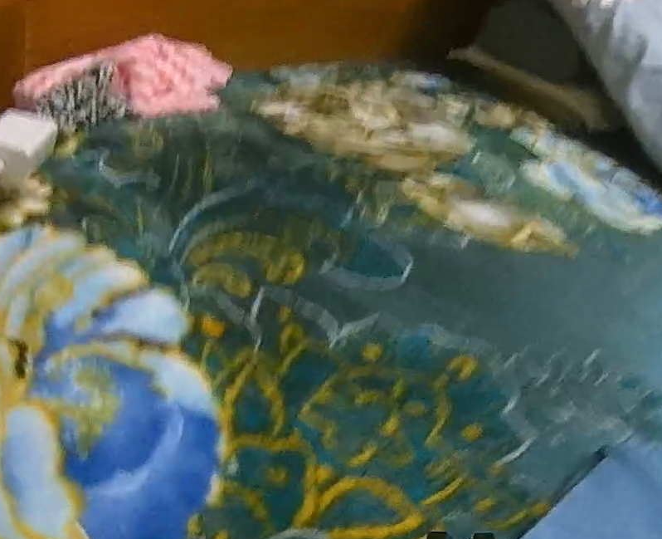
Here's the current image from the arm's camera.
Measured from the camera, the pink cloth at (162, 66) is 43 cm away.
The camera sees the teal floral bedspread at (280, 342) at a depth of 21 cm.
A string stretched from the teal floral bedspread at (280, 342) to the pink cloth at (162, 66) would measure 34 cm.
